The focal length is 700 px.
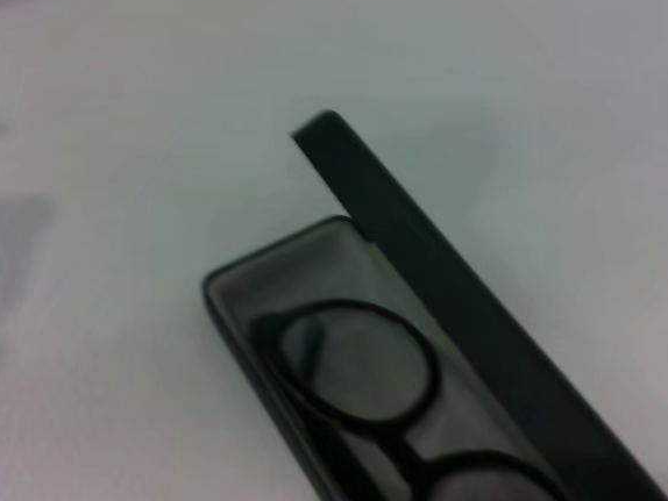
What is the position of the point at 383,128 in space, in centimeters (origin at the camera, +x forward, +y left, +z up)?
(32.7, -2.3, 5.7)

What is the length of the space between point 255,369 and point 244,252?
5.2cm

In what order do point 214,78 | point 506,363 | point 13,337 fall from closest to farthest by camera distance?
point 506,363
point 13,337
point 214,78

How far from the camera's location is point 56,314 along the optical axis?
0.861 ft

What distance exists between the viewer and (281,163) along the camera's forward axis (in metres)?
0.31

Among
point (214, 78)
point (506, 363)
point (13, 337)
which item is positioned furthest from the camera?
point (214, 78)

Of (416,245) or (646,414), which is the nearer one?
(416,245)

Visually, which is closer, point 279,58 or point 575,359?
point 575,359

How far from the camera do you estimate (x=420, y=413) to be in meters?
0.25

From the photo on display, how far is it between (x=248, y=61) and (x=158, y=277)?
0.420 ft

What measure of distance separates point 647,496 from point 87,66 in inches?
11.48

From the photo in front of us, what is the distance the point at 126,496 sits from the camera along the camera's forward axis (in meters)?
0.23

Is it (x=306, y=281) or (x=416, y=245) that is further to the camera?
(x=306, y=281)

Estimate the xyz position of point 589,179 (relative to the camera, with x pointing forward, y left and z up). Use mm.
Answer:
(319, -115, 32)

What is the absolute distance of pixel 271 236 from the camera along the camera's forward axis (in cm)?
28.8

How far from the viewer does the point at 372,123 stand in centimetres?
32.8

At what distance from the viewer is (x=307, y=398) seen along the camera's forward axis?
24.9cm

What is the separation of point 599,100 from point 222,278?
0.677 feet

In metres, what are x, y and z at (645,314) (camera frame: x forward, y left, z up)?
(0.281, -0.124, -0.026)

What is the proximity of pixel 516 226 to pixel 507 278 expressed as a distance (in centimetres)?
2.8

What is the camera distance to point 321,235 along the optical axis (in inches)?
11.33

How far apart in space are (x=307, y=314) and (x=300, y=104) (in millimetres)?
114

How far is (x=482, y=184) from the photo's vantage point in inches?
12.32
